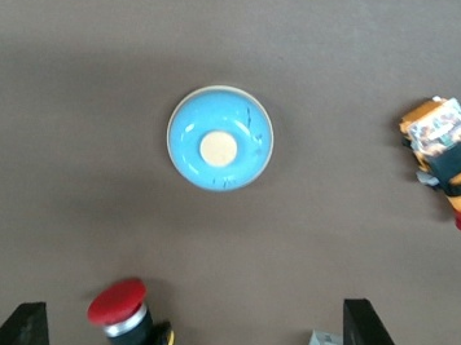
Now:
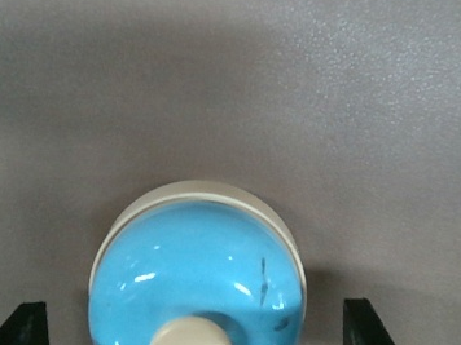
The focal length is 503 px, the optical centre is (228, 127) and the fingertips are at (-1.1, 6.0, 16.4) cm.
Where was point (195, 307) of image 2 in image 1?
[219, 128]
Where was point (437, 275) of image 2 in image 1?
[340, 125]
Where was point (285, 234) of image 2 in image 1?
[258, 103]
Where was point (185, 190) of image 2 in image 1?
[207, 87]
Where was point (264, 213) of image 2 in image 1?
[247, 94]
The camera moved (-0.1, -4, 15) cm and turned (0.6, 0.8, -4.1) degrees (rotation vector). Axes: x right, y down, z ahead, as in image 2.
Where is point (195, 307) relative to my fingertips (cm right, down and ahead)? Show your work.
In image 1: (219, 128)
Lens distortion: small
With the camera's turn undone = (219, 128) rotated by (-0.6, -0.8, 4.1) degrees = (212, 132)
Disparity in y = 132 - 307 = -175 px
Pixels from centre = 132 - 127 = 5 px
Depth = (focal length × move down - pixels from centre × move ahead) / disparity = (503 × (-4) - 5 × 15) / (-175) = (-2012 - 75) / (-175) = -2087 / (-175) = 11.9 cm
Right of the camera = (x - centre x) × depth / focal length = (195 - 228) × 11.9 / 503 = -0.8 cm
Down from the camera = (y - centre y) × depth / focal length = (307 - 127) × 11.9 / 503 = 4.3 cm
Offset = (right, down, depth) - fingertips = (-0.8, 4.3, 11.9) - (-1.1, 6.0, 16.4) = (0.3, -1.7, -4.5) cm
Between the fingers? no
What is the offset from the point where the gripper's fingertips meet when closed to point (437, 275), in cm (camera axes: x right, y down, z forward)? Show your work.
In image 1: (340, 125)
Lens distortion: small
With the camera's turn undone = (340, 125) rotated by (-0.6, -0.8, 4.1) degrees = (332, 138)
Disparity in y = 138 - 275 = -137 px
Pixels from centre = 138 - 127 = 11 px
Depth = (focal length × move down - pixels from centre × move ahead) / disparity = (503 × (-4) - 11 × 15) / (-137) = (-2012 - 165) / (-137) = -2177 / (-137) = 15.9 cm
Right of the camera = (x - centre x) × depth / focal length = (437 - 228) × 15.9 / 503 = 6.6 cm
Down from the camera = (y - centre y) × depth / focal length = (275 - 127) × 15.9 / 503 = 4.7 cm
Offset = (right, down, depth) - fingertips = (6.6, 4.7, 15.9) - (-1.1, 6.0, 16.4) = (7.7, -1.3, -0.5) cm
Between the fingers? no
